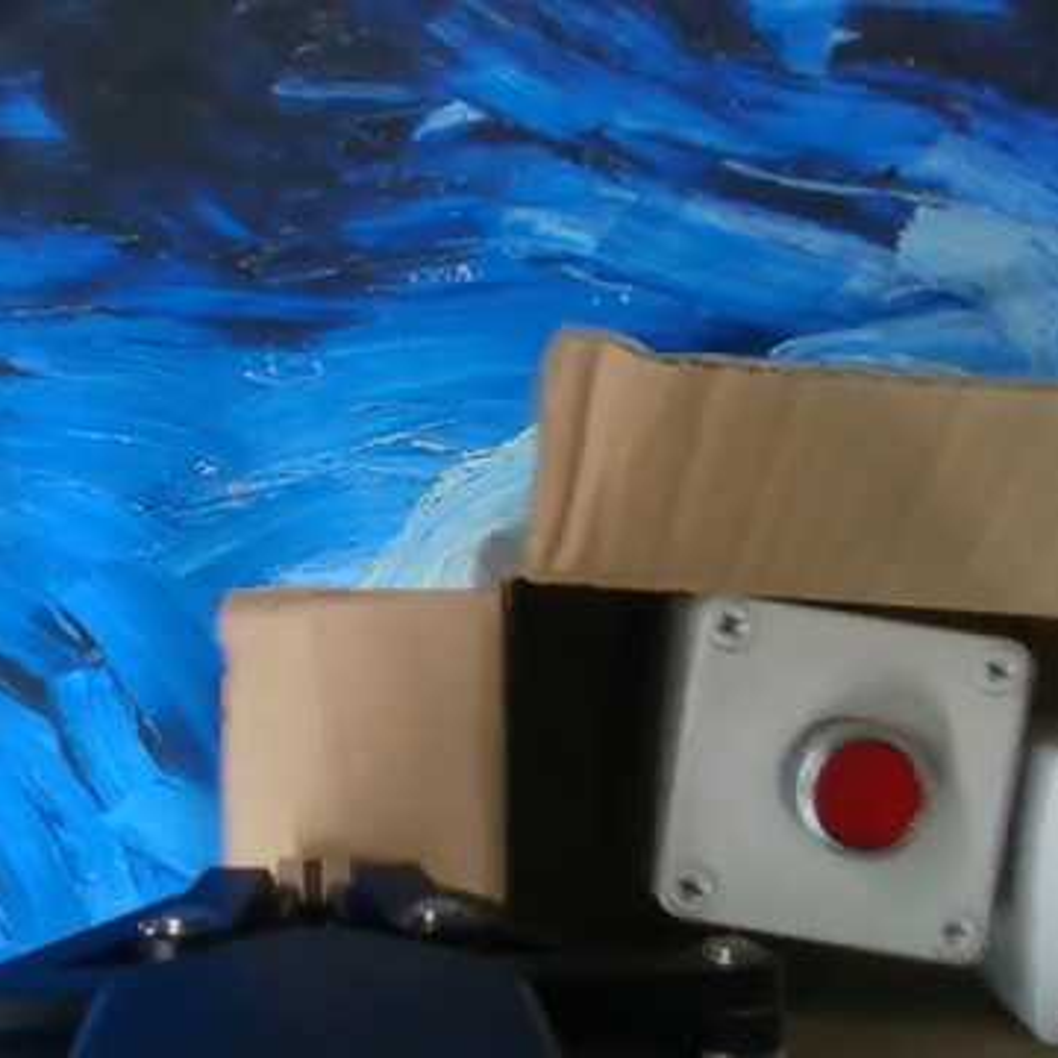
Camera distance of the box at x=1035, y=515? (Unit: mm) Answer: 226 mm
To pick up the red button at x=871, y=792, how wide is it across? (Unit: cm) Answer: 2.3 cm
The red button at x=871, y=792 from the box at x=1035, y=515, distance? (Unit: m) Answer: 0.083 m
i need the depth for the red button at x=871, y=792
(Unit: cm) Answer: 28.5 cm
